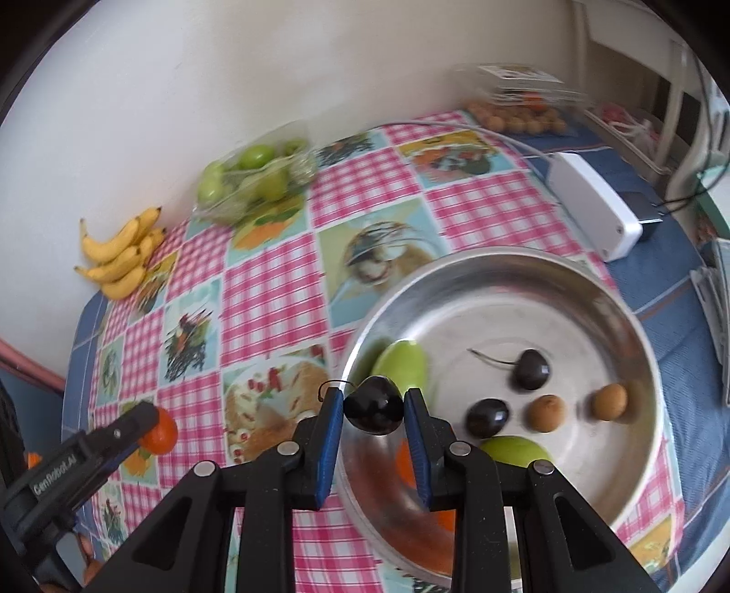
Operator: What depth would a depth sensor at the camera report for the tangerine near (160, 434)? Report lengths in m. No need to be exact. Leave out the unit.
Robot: 0.14
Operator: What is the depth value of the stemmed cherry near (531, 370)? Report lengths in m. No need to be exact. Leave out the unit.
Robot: 0.16
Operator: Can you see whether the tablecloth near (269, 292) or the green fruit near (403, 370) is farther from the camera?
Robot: tablecloth
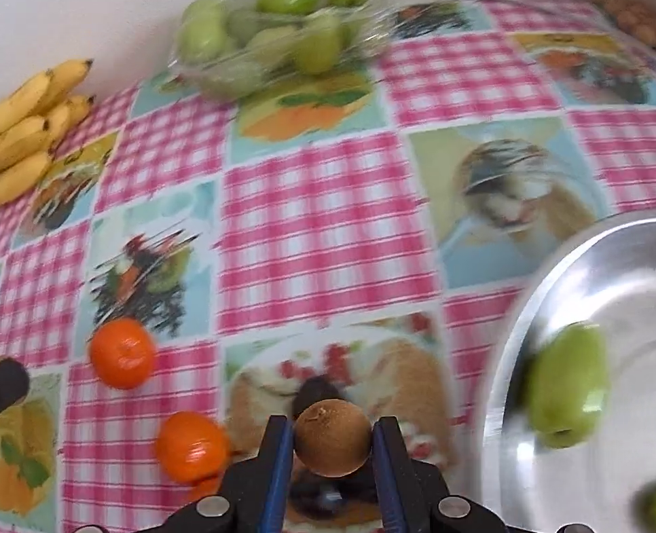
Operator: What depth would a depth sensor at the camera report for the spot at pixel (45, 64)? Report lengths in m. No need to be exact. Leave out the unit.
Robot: 0.37
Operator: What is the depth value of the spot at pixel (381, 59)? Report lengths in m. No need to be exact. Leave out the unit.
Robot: 0.33
